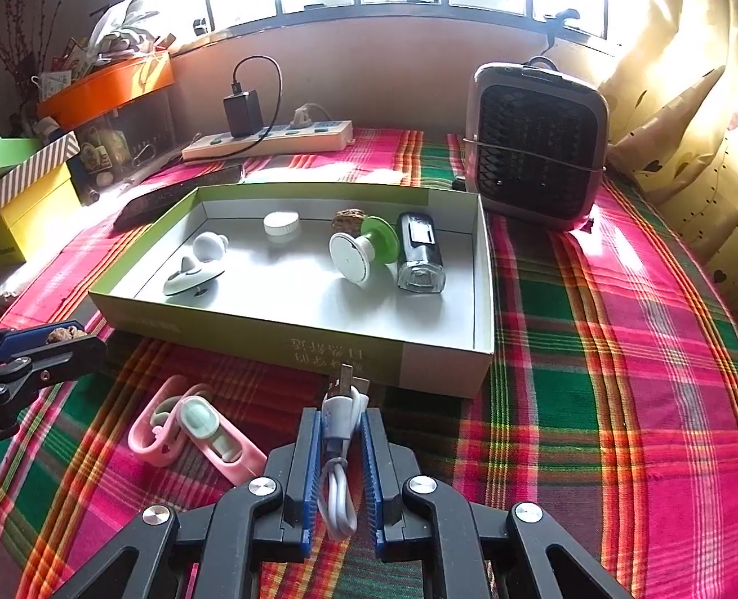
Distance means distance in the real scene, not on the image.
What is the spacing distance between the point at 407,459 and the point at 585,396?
0.404 ft

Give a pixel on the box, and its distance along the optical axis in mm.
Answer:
[315, 349], 153 mm

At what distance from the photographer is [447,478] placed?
129 mm

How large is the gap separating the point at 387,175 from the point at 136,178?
17.45 inches

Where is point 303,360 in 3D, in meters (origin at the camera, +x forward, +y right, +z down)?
(0.162, -0.031, 0.029)

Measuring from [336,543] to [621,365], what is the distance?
0.594 feet

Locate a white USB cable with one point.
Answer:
[340,422]

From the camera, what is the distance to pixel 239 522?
2.27 inches

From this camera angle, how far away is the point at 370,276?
0.222 metres

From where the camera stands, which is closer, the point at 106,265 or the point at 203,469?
the point at 203,469

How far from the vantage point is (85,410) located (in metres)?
0.150

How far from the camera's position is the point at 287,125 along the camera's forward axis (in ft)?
1.526

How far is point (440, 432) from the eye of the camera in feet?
0.474

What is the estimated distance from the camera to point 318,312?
0.201 meters

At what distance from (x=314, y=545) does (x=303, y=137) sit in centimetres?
44.0

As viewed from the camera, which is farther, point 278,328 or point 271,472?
point 278,328

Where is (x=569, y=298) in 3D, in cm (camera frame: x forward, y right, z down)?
(20.8, 13.6, -0.3)

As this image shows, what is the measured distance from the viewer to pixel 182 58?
1.598 feet
